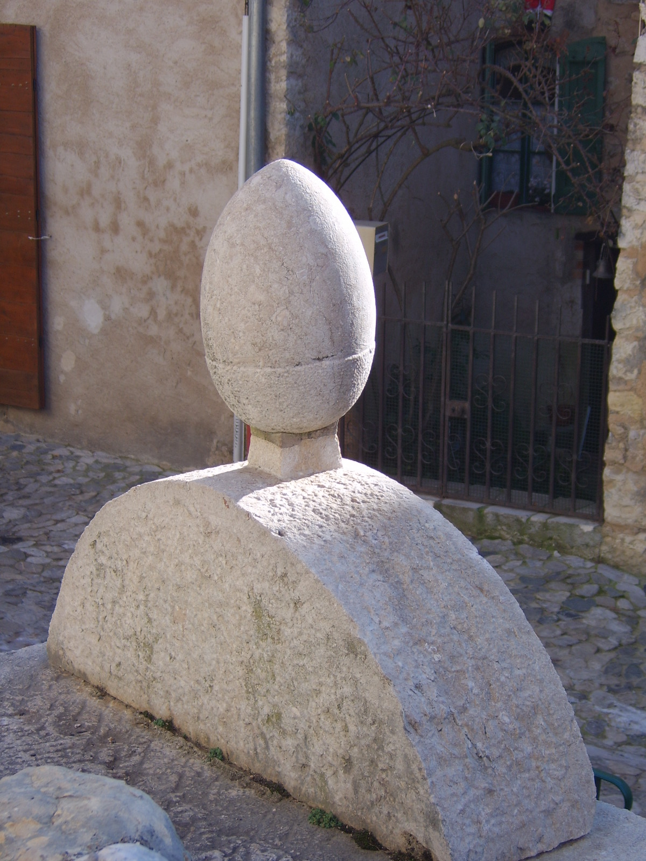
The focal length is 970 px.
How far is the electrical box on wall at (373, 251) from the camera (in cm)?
584.4
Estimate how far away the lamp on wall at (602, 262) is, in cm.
703.5
